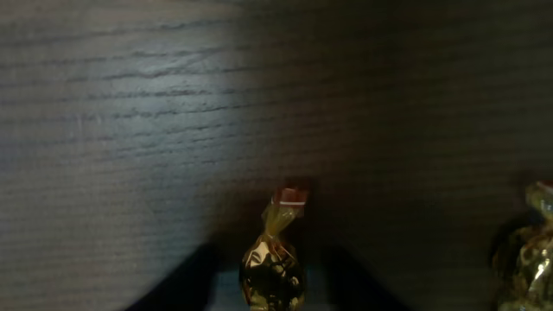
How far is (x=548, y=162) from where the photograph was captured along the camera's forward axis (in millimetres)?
93

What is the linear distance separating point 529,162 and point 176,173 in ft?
0.383

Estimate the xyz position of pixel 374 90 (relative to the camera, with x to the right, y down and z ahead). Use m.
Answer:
(0.031, -0.021, 0.087)

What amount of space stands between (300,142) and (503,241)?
0.249 feet

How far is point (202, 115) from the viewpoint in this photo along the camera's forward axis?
0.089m

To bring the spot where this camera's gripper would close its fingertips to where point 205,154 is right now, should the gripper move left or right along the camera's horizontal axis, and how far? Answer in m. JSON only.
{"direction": "left", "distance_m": 0.023}

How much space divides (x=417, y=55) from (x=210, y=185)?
0.076 metres

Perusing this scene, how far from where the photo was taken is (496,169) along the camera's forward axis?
3.68 inches

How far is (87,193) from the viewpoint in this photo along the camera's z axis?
0.095 meters

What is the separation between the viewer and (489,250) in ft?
0.331

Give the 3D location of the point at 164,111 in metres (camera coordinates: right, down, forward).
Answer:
(-0.035, -0.015, 0.088)

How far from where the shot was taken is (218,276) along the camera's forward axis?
0.329ft

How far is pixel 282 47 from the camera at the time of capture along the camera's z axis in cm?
8.4

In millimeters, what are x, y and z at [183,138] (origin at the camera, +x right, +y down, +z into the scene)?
(-29, -6, 90)

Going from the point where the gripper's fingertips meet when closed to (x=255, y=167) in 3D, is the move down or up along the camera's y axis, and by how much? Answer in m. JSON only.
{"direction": "up", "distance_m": 0.028}

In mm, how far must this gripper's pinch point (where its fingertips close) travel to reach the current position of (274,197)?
20

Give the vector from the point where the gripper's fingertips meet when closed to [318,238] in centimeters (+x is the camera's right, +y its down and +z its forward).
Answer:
(1.5, -0.2, 0.0)

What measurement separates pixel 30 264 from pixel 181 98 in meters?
0.084

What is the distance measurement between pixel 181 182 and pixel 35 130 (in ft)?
0.159

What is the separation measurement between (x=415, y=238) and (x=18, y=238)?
14.0 centimetres

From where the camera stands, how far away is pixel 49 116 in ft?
0.289

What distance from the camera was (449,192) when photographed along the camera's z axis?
0.314 feet
